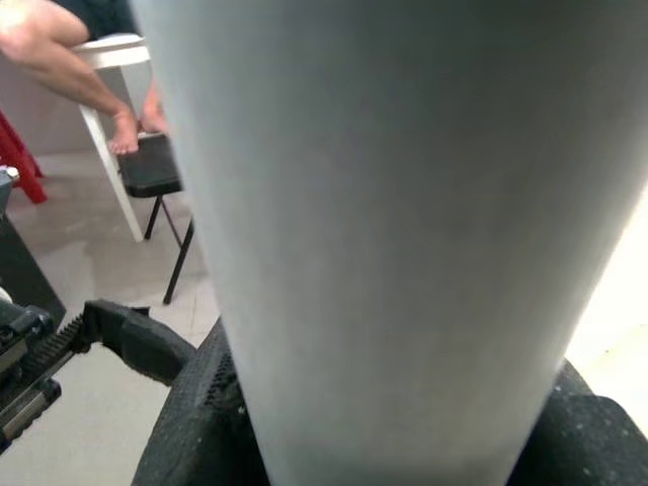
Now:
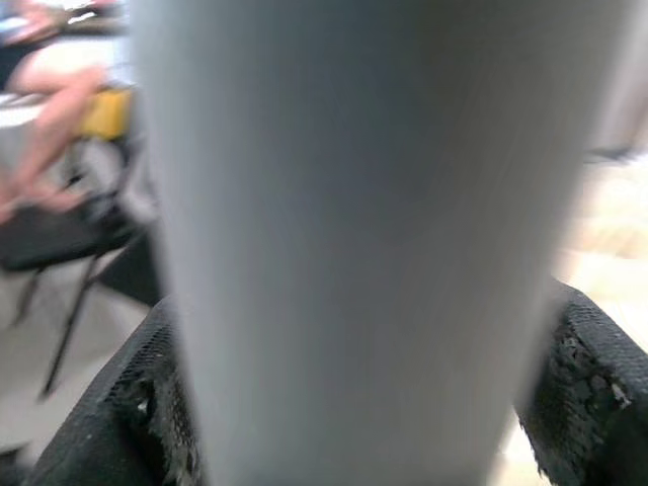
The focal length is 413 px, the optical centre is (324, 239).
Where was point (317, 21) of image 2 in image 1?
out of view
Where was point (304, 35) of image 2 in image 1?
out of view
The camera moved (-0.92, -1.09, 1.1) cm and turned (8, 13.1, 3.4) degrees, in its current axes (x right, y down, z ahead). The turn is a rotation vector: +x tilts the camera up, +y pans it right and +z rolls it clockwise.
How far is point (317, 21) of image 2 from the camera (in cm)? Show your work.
Same point in image 1: out of view, so can't triangulate
Depth ≈ 4.4 cm
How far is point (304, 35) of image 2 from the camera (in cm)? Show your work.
Same point in image 1: out of view, so can't triangulate
Depth ≈ 4.4 cm
